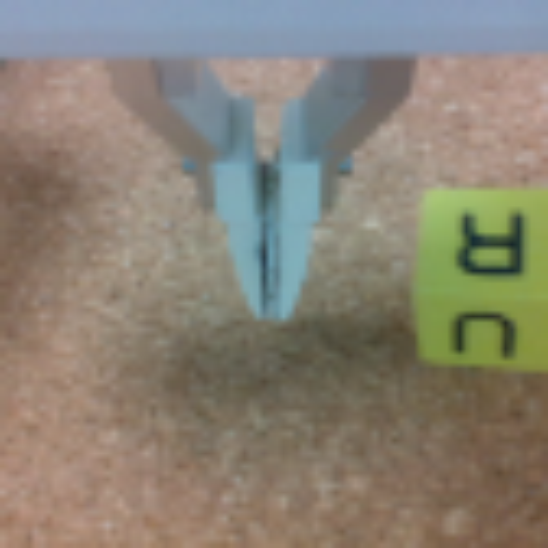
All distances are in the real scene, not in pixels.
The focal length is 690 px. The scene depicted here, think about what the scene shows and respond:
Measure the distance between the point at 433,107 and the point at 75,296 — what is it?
14.4 cm

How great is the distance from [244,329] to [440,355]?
2.36 inches

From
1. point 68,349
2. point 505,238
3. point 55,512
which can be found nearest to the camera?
point 505,238

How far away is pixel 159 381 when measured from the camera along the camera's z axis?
205 millimetres

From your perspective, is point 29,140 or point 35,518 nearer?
point 35,518

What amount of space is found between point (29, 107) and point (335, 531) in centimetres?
22.5

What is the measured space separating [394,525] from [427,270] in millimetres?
62

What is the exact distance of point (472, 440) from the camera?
17.6 cm

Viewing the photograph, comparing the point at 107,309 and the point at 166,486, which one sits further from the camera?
the point at 107,309

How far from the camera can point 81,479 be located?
0.628ft

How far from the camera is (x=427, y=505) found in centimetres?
16.9

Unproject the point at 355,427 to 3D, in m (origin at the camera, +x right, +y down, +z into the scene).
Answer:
(0.020, 0.041, 0.184)

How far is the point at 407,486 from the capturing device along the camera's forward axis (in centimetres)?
17.2

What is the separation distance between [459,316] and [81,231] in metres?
0.144

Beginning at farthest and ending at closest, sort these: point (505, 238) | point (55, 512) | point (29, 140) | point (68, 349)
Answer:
point (29, 140), point (68, 349), point (55, 512), point (505, 238)

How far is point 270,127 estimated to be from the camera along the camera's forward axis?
26.3 cm

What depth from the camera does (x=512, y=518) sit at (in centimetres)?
16.3

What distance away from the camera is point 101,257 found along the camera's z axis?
24.0cm

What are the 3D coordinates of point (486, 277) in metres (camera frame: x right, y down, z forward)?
(0.049, 0.001, 0.164)

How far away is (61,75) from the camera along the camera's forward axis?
1.019ft

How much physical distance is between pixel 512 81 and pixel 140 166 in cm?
14.1

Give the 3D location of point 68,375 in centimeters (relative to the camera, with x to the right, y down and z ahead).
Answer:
(-6.6, 3.1, 21.3)

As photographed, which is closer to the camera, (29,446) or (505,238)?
(505,238)
